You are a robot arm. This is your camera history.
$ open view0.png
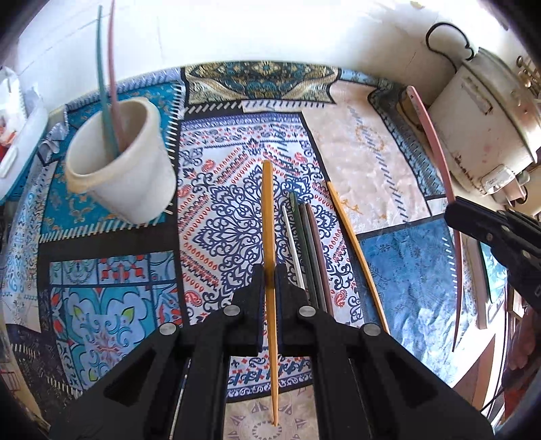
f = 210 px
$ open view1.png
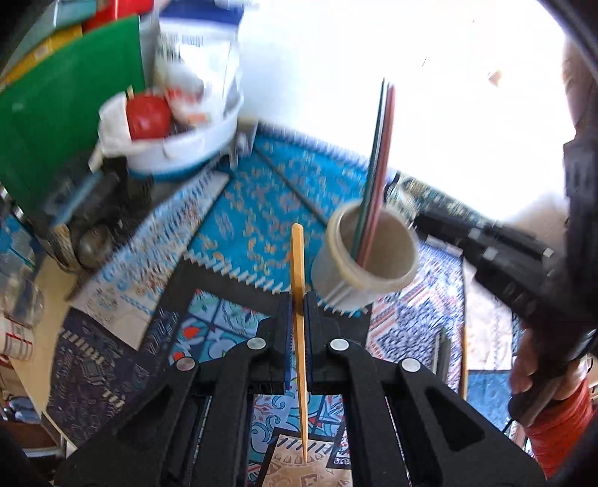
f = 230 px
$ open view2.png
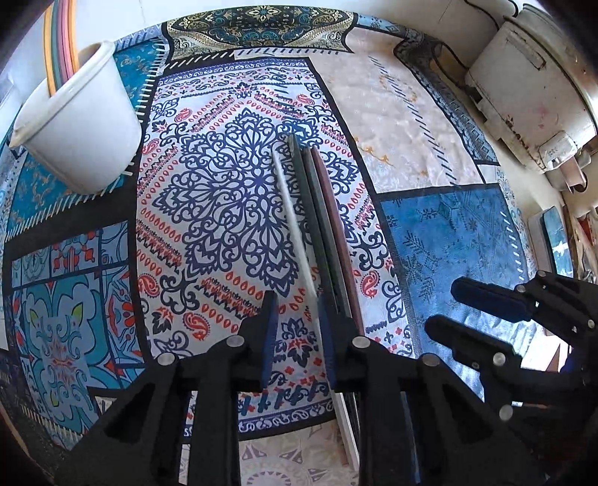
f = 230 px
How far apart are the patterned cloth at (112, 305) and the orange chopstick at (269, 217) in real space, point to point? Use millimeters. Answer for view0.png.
182 mm
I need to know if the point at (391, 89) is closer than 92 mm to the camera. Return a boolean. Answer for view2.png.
false
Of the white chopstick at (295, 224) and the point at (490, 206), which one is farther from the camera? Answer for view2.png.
the point at (490, 206)
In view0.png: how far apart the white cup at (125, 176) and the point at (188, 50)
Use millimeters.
240 mm
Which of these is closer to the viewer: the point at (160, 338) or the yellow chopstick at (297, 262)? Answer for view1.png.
the yellow chopstick at (297, 262)
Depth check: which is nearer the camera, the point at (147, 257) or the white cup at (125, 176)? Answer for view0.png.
the white cup at (125, 176)
